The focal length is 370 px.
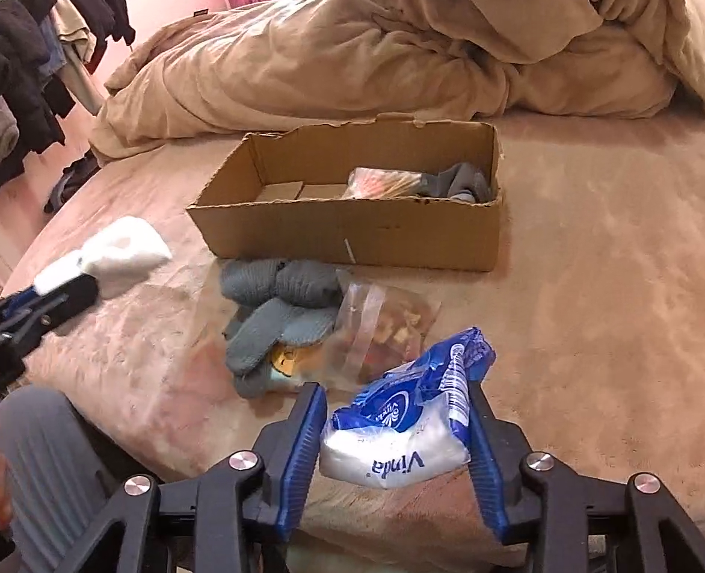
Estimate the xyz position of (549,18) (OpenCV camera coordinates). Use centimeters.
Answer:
(20.9, -30.4, 29.0)

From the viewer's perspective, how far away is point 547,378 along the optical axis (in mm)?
200

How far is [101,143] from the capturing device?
2.469ft

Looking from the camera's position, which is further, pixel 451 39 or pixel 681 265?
pixel 451 39

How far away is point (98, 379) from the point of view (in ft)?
0.991

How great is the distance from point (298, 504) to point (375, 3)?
0.543 meters

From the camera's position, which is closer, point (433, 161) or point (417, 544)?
point (417, 544)

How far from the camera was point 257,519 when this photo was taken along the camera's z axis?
2.48 inches

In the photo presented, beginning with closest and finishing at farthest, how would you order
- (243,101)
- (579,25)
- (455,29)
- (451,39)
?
1. (579,25)
2. (455,29)
3. (451,39)
4. (243,101)

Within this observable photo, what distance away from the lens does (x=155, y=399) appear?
274mm

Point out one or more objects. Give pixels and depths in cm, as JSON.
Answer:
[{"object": "tissue pack", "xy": [402, 430], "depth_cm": 10.4}, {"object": "box", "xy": [360, 236], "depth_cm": 26.7}]

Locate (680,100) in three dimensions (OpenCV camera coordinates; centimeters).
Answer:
(57.8, -34.8, 40.4)

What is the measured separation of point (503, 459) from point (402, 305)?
16.4 centimetres

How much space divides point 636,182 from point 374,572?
0.709 meters

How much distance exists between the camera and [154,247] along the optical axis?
0.188 m

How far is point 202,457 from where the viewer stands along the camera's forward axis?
23.9 cm

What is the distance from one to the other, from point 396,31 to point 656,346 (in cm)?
47.3

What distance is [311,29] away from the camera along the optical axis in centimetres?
41.1
